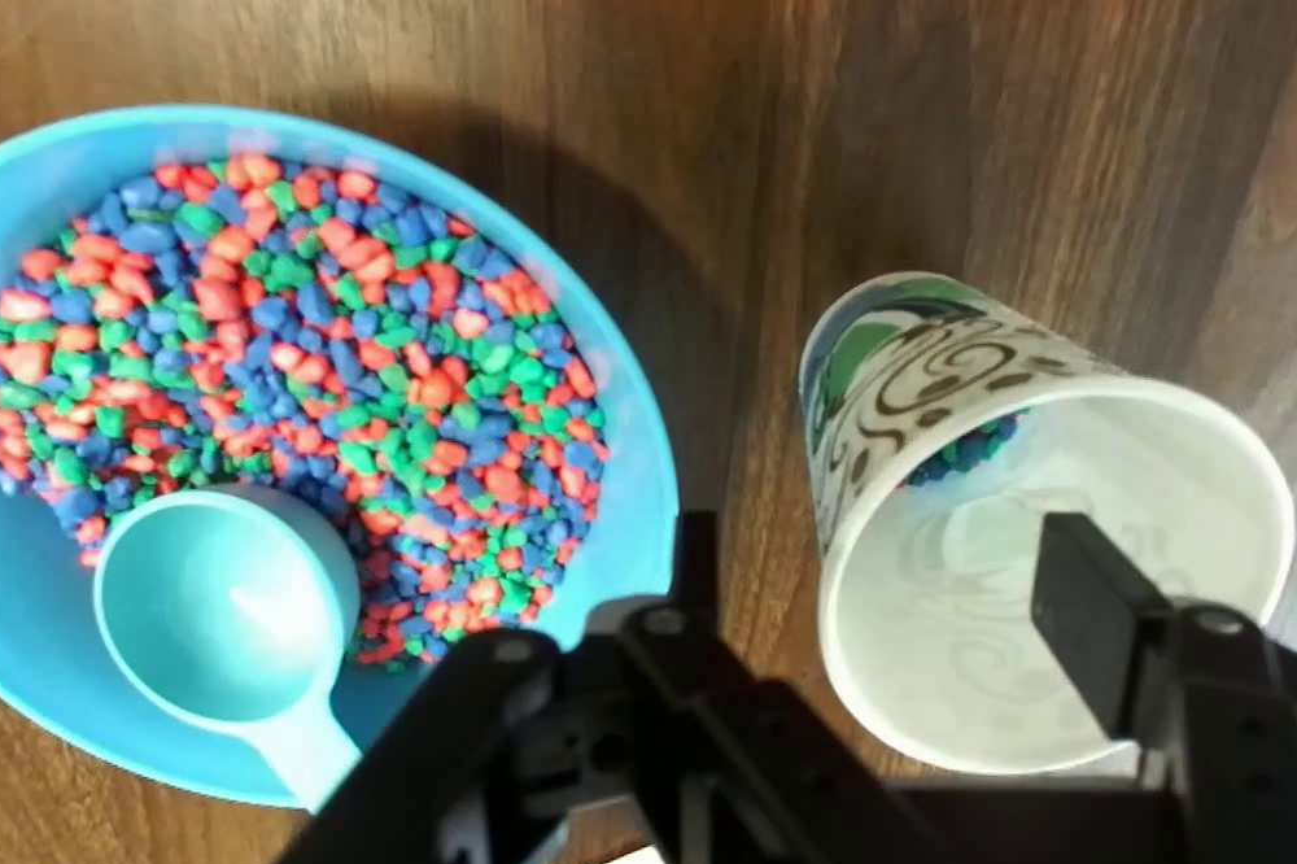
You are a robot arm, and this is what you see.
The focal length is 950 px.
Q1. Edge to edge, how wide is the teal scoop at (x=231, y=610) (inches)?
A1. around 2.5in

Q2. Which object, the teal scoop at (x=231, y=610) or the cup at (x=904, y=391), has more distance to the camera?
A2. the teal scoop

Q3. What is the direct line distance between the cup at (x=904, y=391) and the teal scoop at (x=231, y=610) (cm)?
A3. around 18.2cm

